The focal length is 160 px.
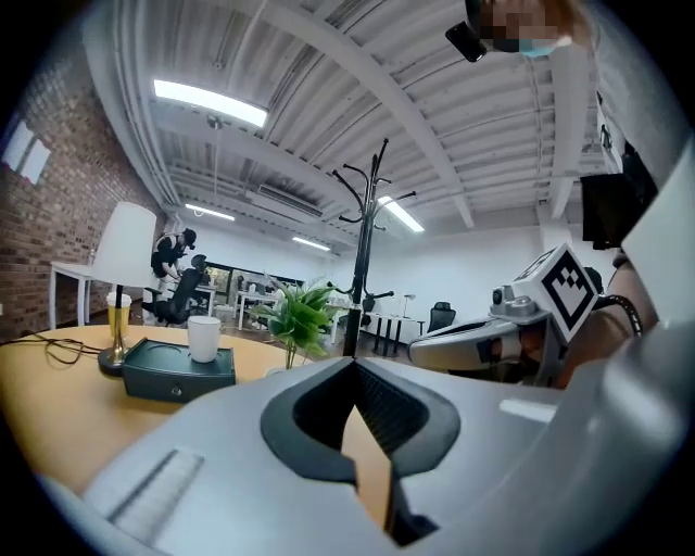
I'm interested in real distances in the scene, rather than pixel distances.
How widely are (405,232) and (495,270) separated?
2249mm

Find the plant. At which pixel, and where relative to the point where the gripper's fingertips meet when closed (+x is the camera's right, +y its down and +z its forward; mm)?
[300,316], offset (-93, 12, 151)

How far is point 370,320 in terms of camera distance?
4.639 meters

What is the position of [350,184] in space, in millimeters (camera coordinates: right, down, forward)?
(-23, -1710, 2781)

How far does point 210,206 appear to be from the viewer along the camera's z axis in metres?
3.672

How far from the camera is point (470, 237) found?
2.931 m

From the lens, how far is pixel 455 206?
2832mm

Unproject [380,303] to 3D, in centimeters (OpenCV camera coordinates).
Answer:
(78.2, 71.4, 432.8)

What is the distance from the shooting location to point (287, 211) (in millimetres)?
3292

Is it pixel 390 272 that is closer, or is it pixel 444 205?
pixel 444 205

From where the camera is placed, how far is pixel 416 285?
369.3 centimetres

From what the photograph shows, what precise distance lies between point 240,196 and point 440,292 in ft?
15.567

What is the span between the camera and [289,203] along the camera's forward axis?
2.983m

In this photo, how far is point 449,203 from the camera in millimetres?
2788

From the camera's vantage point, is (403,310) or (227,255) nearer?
(403,310)

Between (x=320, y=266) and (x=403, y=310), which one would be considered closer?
(x=403, y=310)

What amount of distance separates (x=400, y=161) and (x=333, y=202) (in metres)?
1.732

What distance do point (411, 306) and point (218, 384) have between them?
3876 mm
